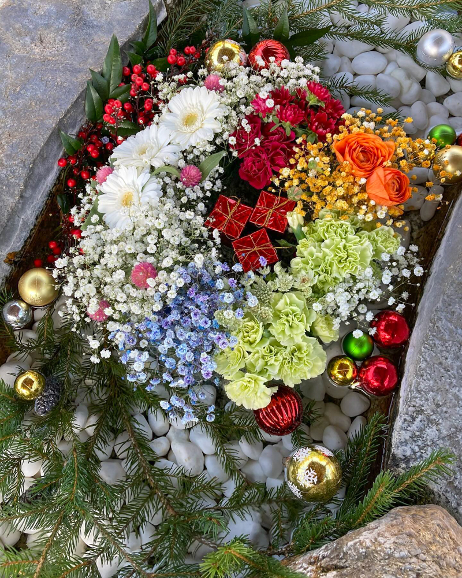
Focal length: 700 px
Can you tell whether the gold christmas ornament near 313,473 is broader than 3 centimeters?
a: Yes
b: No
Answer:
a
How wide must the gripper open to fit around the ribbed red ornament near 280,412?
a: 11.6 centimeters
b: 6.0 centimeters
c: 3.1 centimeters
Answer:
b
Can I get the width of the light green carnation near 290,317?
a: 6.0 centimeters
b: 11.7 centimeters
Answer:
a
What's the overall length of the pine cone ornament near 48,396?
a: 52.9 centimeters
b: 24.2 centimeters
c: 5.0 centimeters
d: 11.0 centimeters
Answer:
c
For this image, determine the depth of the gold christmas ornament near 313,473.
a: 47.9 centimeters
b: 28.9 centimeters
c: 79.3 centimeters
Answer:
c
